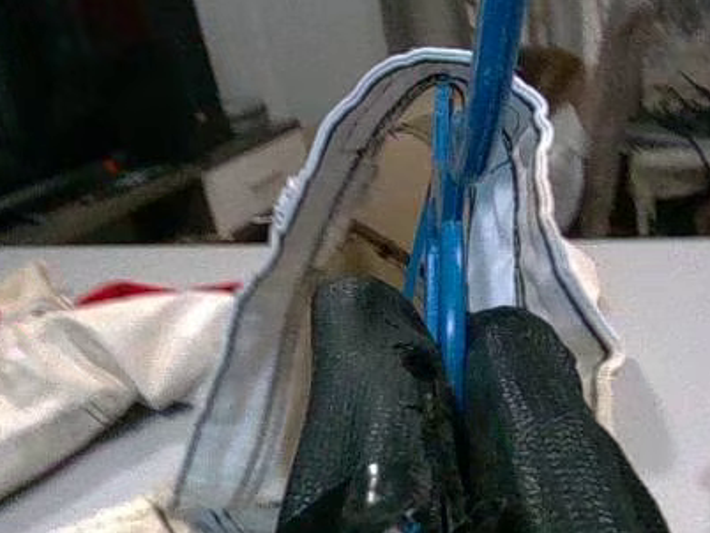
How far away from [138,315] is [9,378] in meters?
0.10

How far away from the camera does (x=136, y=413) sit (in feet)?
1.90

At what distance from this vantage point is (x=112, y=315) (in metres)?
0.56

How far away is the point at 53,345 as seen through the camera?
21.16 inches

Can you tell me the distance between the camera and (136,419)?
57.5 cm

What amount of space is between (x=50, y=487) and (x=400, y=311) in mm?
506

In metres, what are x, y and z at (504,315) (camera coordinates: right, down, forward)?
(0.019, 0.006, 0.090)

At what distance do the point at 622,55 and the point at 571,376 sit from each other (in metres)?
1.26

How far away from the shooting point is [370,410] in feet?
0.21

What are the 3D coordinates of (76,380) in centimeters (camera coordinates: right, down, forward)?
(-20.1, 8.2, 52.6)

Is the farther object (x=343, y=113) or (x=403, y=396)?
(x=343, y=113)

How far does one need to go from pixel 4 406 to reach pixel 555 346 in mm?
520

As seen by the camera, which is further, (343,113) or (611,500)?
(343,113)

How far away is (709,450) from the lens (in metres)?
0.40

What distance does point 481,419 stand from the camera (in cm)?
7.3

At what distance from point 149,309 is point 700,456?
404 millimetres

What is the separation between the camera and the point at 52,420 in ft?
1.67

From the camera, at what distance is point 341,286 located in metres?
0.09

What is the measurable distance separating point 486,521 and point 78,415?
51.2cm

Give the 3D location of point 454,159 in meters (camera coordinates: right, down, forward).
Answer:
(0.014, -0.015, 0.101)
